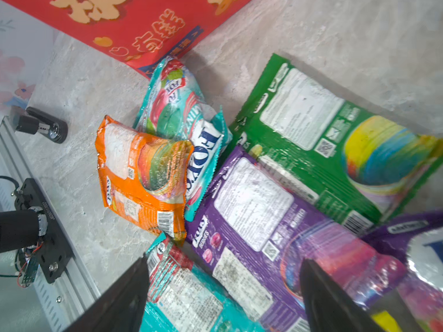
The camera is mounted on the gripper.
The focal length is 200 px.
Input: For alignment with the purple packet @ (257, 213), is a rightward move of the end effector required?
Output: yes
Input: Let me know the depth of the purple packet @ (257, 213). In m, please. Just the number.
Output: 0.176
